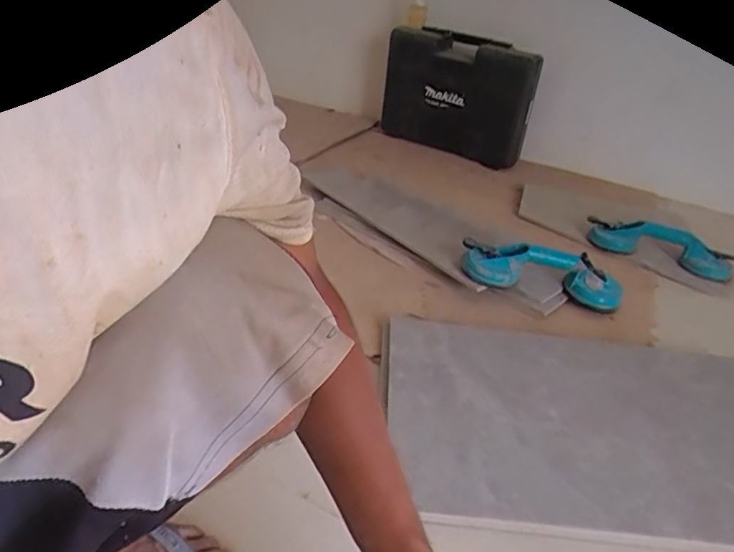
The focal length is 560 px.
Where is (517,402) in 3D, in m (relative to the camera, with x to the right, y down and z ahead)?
(0.219, 0.184, 0.810)

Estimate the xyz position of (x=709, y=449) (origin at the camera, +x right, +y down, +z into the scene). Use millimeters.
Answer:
(462, 234, 750)

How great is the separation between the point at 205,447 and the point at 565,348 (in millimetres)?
764

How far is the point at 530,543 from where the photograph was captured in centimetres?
62.2

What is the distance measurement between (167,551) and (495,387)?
497 mm

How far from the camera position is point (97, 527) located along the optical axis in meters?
0.274

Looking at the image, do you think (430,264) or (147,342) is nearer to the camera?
(147,342)

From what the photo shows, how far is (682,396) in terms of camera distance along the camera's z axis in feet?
2.829

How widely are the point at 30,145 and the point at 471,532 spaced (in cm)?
60.4

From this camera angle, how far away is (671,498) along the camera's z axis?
69.4 cm

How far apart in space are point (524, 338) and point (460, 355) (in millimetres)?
140

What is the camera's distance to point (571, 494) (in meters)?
0.677

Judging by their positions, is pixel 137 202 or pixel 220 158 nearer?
pixel 137 202

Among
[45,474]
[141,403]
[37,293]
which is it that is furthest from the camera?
[45,474]

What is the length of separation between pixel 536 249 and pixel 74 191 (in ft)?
3.147

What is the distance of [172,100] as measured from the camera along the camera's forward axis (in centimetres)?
22.0

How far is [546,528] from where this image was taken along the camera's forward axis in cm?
63.3

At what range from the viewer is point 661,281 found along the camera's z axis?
1167mm

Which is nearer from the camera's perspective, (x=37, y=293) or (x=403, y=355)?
(x=37, y=293)

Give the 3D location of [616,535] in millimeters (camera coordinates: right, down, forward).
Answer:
(283, 293, 629)

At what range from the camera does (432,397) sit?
78.5 cm

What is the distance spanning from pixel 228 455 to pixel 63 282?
0.132 metres

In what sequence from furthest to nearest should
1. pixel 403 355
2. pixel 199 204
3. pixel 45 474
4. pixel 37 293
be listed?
1. pixel 403 355
2. pixel 45 474
3. pixel 199 204
4. pixel 37 293
